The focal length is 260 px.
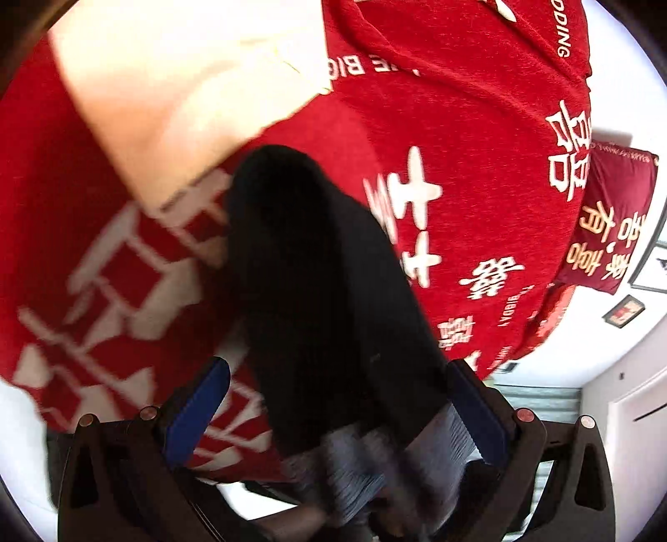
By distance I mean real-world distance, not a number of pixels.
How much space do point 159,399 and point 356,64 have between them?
17.31 inches

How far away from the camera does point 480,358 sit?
1.127 meters

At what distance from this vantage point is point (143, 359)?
0.322 ft

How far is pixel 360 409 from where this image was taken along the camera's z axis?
0.117 meters

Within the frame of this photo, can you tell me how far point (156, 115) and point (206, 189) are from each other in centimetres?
5.6

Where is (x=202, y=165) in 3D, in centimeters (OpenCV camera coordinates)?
(-7.6, -6.8, 12.1)

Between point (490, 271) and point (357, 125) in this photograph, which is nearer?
point (357, 125)

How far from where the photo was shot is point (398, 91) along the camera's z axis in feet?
1.013

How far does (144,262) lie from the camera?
0.330 ft

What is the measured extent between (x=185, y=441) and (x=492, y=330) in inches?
44.13

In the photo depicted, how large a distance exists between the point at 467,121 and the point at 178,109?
436 mm

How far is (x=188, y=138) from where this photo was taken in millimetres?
103

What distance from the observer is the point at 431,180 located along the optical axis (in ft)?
1.402

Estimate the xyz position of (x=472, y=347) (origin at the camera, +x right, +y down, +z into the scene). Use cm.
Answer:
(61.2, 28.2, 101.5)

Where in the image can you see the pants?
[316,292]

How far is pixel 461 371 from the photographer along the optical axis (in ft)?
0.335

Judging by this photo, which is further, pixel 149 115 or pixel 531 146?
pixel 531 146

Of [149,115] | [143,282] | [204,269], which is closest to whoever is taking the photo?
[149,115]
